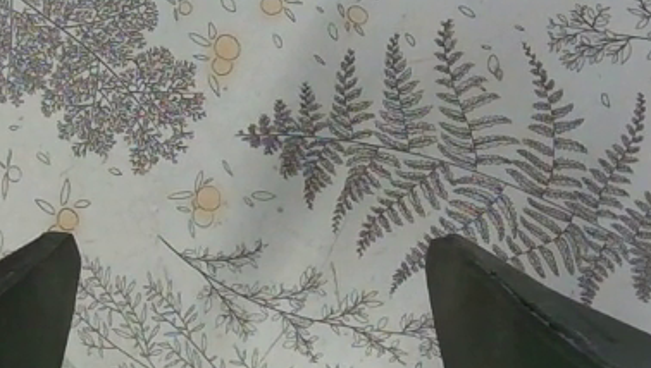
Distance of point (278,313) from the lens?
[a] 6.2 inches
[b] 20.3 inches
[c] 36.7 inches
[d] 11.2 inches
d
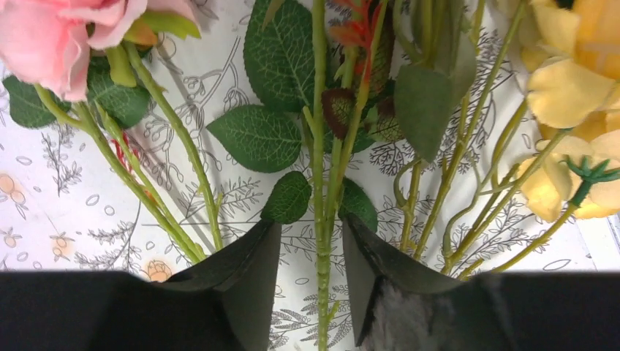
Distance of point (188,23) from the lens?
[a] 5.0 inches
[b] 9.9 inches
a
